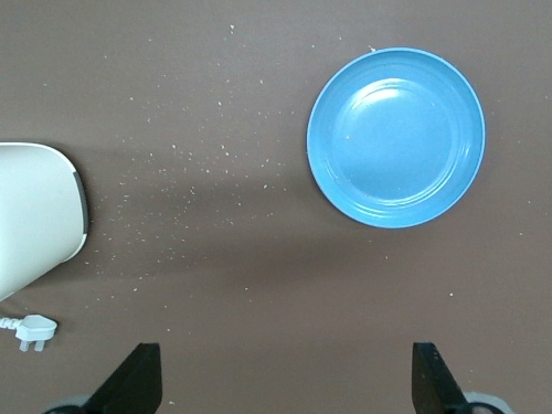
<question>Is the strip of image to the left of the blue plate at (x=396, y=137) wider than the strip to its right?
1: no 2: yes</question>
<answer>2</answer>
<question>Could the gripper sweep through the whole right half of the photo and hit the part of the blue plate at (x=396, y=137)?
1: yes 2: no</question>
<answer>1</answer>
